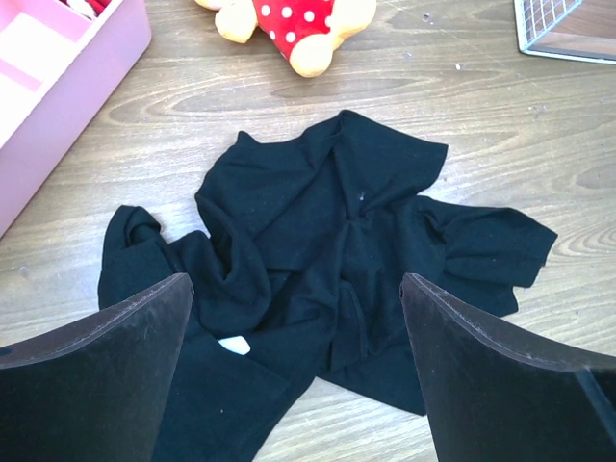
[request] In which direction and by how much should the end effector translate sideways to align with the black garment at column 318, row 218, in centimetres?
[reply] right by 1.4 cm
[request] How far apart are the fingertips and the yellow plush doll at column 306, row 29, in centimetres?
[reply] approx. 27.2 cm
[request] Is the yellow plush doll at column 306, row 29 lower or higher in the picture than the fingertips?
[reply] higher
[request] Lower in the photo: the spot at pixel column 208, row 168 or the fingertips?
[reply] the fingertips
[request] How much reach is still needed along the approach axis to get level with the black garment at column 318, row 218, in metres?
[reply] approx. 0.156 m
